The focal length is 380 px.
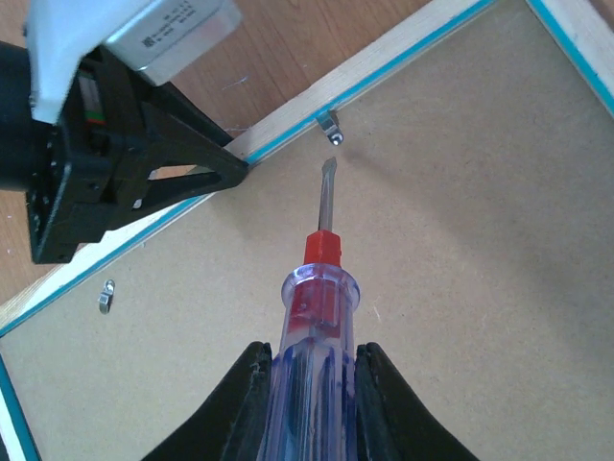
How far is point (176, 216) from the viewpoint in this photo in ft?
0.805

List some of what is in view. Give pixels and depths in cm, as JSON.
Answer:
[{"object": "small metal clip", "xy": [331, 128], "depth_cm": 21.3}, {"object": "screwdriver", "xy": [317, 288], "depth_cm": 10.9}]

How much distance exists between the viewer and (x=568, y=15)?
18.0 cm

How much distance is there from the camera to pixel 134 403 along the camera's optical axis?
25.4 cm

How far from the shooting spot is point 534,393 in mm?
184

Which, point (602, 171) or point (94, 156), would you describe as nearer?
point (94, 156)

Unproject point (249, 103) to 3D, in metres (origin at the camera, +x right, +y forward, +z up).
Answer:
(-0.036, 0.237, 0.079)

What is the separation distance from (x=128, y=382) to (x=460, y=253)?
0.232 metres

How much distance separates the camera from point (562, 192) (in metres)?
0.183

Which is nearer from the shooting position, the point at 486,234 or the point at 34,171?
the point at 34,171

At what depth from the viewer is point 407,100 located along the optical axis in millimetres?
208

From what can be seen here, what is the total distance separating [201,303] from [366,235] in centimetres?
11.4

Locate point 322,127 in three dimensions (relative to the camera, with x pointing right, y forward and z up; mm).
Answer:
(9, 216, 58)

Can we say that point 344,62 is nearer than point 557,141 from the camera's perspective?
No

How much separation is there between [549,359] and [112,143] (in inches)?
8.54

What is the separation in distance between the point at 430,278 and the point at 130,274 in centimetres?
19.7

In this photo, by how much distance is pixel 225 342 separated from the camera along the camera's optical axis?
0.769ft

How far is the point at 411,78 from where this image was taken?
0.682 ft
